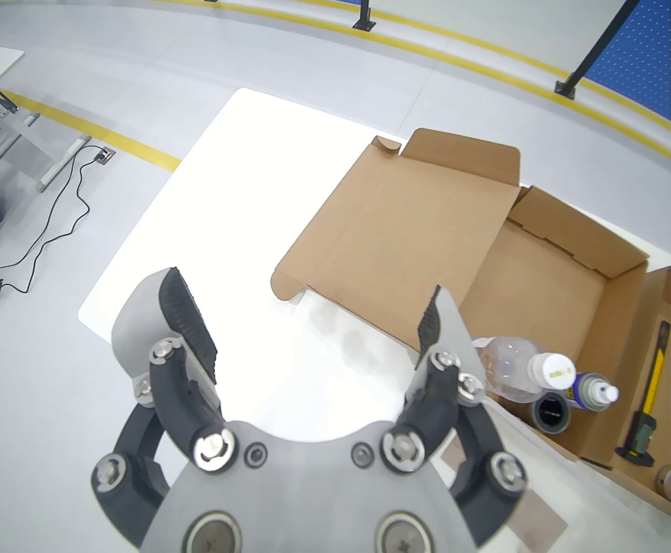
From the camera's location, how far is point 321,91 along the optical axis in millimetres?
1608

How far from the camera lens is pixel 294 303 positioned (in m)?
0.420

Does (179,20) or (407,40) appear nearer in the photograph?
(407,40)

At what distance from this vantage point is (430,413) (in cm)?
7.1

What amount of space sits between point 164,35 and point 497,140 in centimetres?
266.8

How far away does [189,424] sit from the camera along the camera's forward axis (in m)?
0.067

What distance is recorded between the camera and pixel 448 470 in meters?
0.336

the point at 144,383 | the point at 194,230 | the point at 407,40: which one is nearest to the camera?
the point at 144,383

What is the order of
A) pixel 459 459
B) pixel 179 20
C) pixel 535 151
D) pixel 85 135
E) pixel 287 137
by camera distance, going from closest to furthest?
pixel 459 459 → pixel 287 137 → pixel 535 151 → pixel 85 135 → pixel 179 20

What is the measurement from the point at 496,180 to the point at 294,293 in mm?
366

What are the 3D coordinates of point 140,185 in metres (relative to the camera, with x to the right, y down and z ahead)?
(-1.056, -0.560, 1.453)

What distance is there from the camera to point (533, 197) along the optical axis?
0.371 m

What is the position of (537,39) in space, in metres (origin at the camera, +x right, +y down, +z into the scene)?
(1.475, -1.617, 1.476)

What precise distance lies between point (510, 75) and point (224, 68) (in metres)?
1.970

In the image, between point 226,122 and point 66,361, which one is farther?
point 66,361

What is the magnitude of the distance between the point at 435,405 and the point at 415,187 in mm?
424

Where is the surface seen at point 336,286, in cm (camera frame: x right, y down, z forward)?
(3.0, 1.1, 39.4)

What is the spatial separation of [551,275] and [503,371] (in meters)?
0.272

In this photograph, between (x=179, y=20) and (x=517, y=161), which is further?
(x=179, y=20)

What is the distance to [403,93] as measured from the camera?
1.562 m

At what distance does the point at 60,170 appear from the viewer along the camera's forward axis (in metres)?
1.550

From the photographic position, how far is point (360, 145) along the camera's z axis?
489mm

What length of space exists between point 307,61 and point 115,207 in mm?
1603
